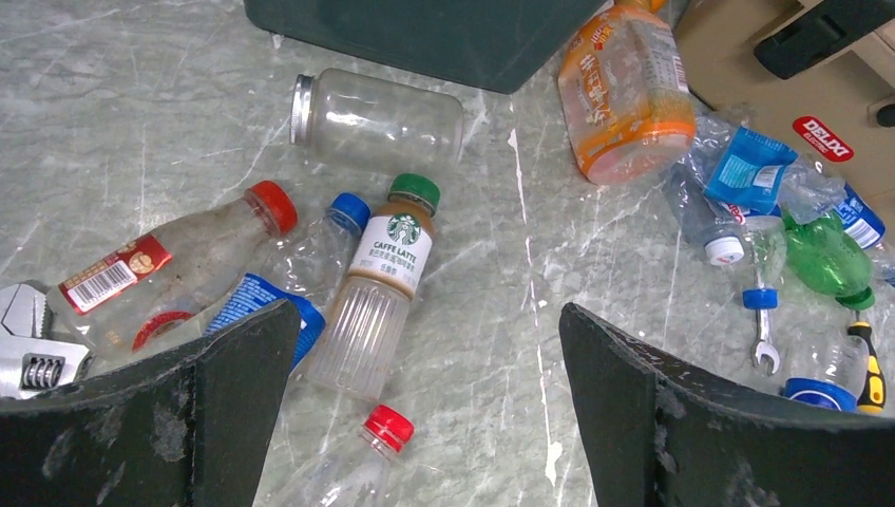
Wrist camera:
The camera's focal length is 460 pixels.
**From the camera's view, which way should the gripper move to reach the white cap at pixel 725,252: left or right?**
Right.

**If I'm looking into the lens and want the white cap at pixel 725,252 moved next to the blue cap at pixel 349,210, do I move it to my left or right?**
Right.

